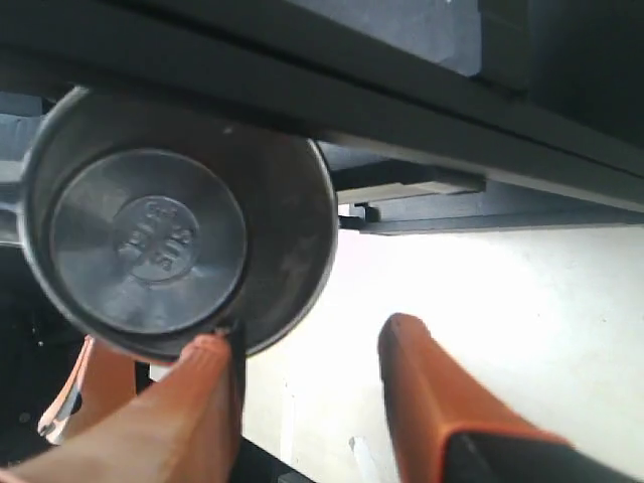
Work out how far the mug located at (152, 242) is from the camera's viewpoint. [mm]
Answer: Looks like 144 millimetres.
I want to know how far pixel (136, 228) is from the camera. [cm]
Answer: It's roughly 14.1 centimetres from the lens.
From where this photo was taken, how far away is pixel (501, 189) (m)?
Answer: 0.306 metres, roughly.
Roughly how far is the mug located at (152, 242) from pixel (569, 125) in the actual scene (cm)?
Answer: Straight line: 13.5 centimetres.
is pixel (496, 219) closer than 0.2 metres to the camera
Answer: No
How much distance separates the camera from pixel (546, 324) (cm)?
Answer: Pixel (546, 324) sits about 29.6 centimetres away.
